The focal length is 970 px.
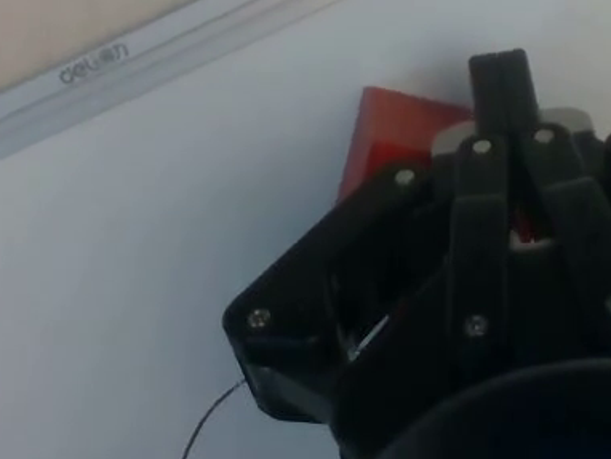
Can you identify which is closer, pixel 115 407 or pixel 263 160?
pixel 263 160

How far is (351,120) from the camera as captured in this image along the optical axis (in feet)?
0.956

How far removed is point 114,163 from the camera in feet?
0.987

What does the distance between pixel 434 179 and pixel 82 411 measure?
0.656 ft

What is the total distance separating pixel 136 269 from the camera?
317 millimetres

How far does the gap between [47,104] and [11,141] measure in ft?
0.055

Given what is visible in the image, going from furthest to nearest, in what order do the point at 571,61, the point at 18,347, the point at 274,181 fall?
1. the point at 18,347
2. the point at 274,181
3. the point at 571,61

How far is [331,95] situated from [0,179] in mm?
104

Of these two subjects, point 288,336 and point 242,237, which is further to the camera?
point 242,237

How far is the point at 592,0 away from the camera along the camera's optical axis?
10.68 inches

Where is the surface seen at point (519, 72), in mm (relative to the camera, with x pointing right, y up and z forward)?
(46, 34, 209)

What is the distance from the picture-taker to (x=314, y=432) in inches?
13.61

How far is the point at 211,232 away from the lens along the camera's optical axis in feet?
1.017

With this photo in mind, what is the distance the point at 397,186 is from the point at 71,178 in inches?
5.77

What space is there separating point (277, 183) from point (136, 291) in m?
0.060

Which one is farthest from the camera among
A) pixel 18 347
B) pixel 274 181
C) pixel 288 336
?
pixel 18 347

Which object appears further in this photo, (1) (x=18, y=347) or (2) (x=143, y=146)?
(1) (x=18, y=347)

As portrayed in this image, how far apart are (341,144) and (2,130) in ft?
0.327

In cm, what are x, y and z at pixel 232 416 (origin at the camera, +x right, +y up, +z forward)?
(-2.5, -6.5, 34.3)

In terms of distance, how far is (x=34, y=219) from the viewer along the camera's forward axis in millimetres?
310

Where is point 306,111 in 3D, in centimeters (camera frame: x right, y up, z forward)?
(0.0, 3.5, 29.0)

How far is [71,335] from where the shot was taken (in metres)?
0.329

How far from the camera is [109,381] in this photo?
33.7 cm
